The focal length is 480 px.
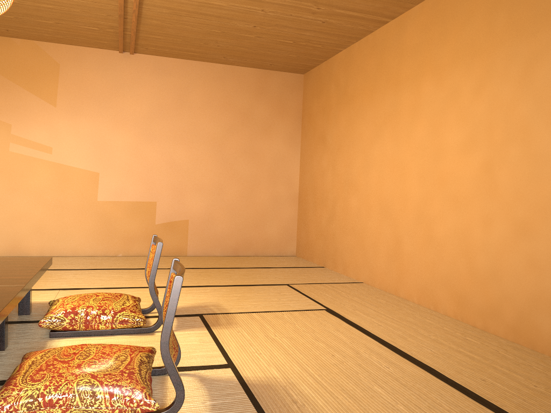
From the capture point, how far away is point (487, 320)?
10.4 ft

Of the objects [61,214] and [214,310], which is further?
[61,214]

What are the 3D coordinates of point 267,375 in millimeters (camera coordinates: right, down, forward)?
(-40, 754, 2260)

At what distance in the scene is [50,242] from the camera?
567 cm

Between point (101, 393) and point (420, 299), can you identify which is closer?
point (101, 393)

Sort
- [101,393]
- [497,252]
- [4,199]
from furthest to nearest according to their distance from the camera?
[4,199] → [497,252] → [101,393]

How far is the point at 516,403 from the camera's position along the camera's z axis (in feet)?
6.77

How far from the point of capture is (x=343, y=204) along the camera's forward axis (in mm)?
5265

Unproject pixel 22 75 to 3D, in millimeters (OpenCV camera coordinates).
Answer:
(-2903, -1618, 5471)

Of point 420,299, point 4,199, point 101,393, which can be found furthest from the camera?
point 4,199

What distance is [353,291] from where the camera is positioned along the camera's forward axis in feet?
14.2

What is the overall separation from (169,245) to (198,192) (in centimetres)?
77

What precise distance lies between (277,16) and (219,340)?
308 centimetres

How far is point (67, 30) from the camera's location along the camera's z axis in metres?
5.08

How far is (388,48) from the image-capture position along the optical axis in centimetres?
445

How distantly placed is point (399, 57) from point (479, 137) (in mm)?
1344

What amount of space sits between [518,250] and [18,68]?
5.45 meters

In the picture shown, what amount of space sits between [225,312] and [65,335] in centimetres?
109

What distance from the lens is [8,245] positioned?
5.53 metres

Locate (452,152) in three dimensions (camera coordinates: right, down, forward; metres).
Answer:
(1.32, -0.47, 3.55)

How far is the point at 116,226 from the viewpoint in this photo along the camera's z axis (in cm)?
589

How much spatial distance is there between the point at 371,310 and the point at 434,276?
57 centimetres

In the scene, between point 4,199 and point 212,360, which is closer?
point 212,360
